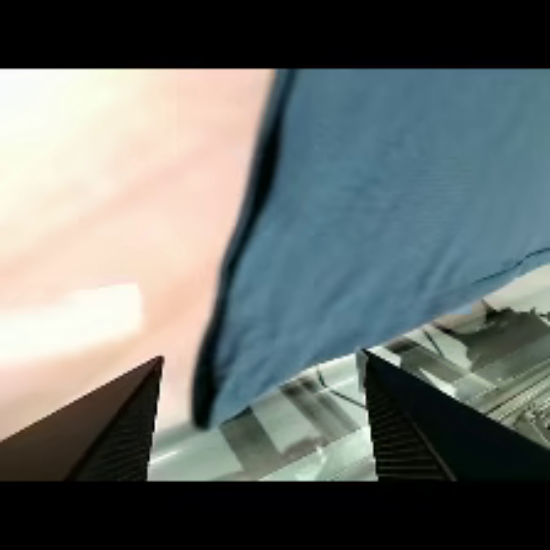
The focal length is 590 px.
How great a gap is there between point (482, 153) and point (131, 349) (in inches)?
7.41

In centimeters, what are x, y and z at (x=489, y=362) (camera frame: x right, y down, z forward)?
(17.2, 5.7, 43.4)

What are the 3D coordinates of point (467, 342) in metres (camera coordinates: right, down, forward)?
(0.153, 0.042, 0.427)

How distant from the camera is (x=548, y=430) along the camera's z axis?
530mm

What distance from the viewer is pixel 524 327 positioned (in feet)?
1.538

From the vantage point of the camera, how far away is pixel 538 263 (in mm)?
418

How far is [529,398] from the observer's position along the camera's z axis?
1.829 ft

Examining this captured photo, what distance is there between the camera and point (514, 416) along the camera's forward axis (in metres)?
0.539

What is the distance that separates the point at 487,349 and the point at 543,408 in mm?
165

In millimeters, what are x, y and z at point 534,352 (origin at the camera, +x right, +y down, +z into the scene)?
(225, 55, 477)

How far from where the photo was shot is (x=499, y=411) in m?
0.534

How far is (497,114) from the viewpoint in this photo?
0.885 ft

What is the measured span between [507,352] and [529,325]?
0.048 m

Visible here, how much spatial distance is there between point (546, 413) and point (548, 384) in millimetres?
43

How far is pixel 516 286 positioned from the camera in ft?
1.379

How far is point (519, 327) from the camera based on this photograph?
1.524 feet
